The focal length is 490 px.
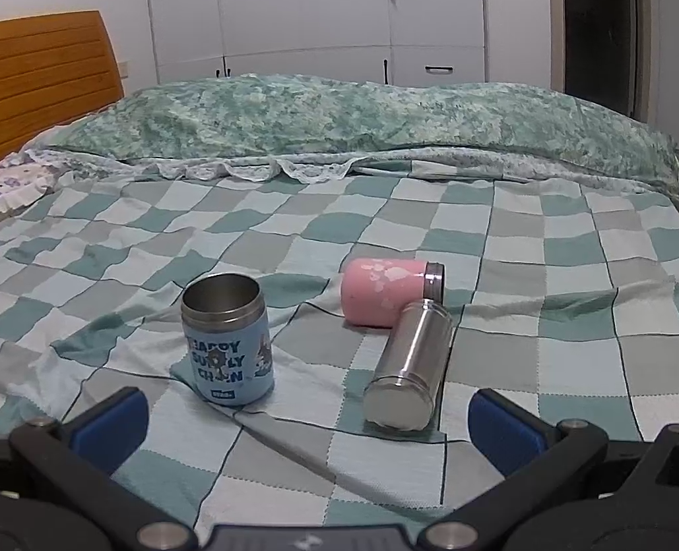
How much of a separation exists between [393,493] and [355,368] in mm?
171

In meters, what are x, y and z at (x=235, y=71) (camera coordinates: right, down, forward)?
(-0.504, -1.017, 2.268)

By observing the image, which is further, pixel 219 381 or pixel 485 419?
pixel 219 381

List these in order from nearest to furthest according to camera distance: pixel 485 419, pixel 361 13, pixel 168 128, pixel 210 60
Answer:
pixel 485 419 → pixel 168 128 → pixel 361 13 → pixel 210 60

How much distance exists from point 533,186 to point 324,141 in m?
0.479

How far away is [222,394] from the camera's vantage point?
44.8 cm

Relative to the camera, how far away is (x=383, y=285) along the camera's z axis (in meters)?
0.539

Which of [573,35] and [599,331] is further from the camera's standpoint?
[573,35]

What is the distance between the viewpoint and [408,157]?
1.032m

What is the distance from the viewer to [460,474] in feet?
1.208

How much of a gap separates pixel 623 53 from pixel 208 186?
322.9cm

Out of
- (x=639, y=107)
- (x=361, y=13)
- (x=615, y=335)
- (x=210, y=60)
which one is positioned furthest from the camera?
(x=639, y=107)

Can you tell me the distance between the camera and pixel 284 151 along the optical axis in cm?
115.2

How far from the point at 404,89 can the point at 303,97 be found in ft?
0.891

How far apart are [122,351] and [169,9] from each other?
90.80 inches

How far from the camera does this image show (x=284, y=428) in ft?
1.408

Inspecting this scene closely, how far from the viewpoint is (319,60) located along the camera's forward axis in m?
2.135

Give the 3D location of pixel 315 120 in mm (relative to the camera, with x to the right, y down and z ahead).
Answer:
(-57, -384, 1179)

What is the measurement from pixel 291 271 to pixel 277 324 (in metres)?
0.133

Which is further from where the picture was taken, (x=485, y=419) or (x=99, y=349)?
(x=99, y=349)

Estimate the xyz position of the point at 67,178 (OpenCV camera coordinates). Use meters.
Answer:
(-0.707, -0.256, 1.134)

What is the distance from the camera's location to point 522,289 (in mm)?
624

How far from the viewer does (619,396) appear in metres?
0.424
